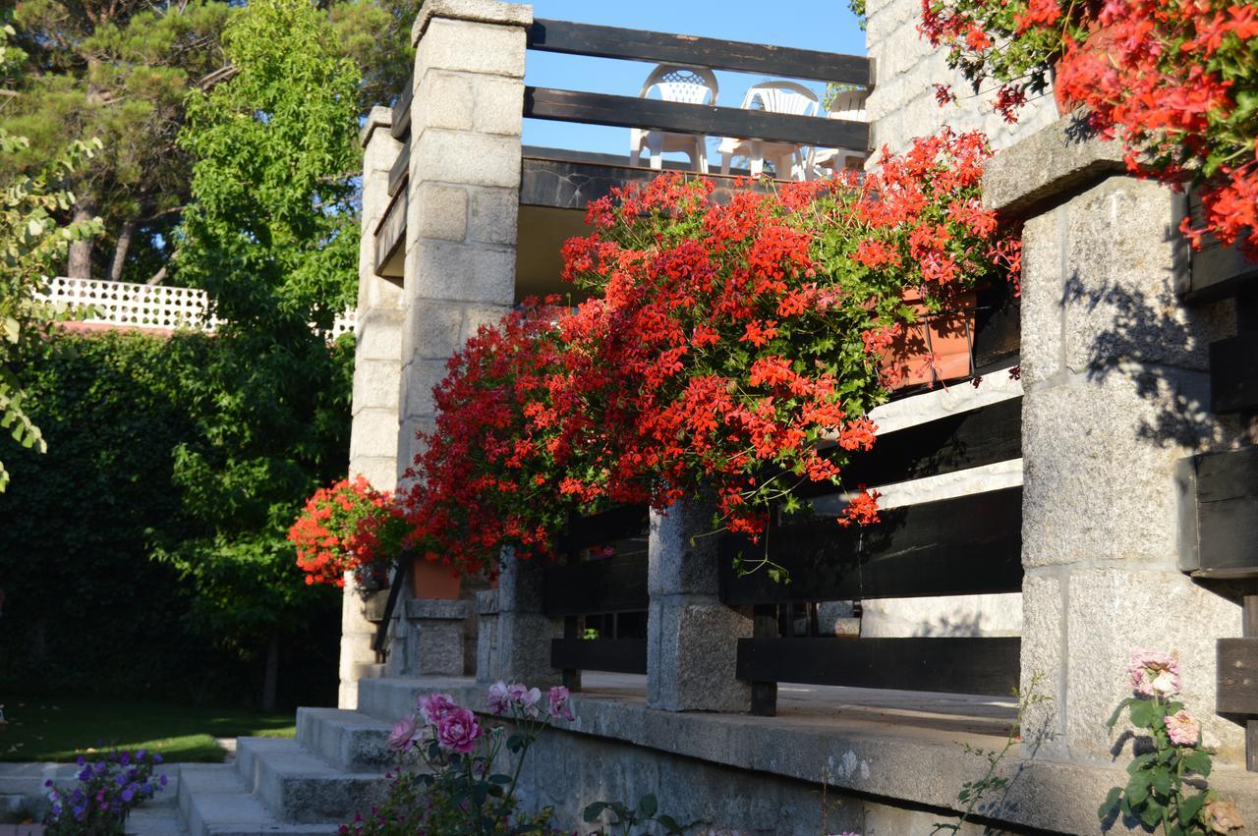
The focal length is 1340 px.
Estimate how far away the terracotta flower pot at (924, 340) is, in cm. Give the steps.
Edges: (913, 289), (913, 389)
Actual size ≈ 26.6 cm
Size in pixels = 389 - 289 = 100 px
Depth = focal length × actual size / size in pixels = 1340 × 26.6 / 100 = 356.4 cm
